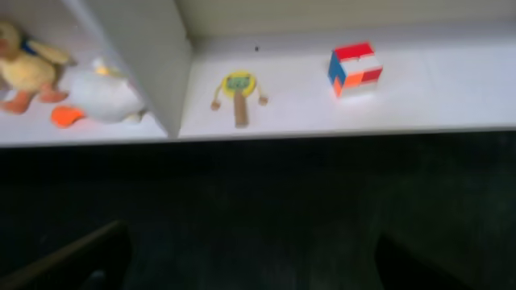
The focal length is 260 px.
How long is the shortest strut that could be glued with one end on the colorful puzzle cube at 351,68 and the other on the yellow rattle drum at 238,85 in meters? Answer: 0.092
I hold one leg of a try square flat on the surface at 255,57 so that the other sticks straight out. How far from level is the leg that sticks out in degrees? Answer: 90
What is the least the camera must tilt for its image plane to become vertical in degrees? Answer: 62
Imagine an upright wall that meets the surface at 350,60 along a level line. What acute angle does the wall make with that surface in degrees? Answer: 88
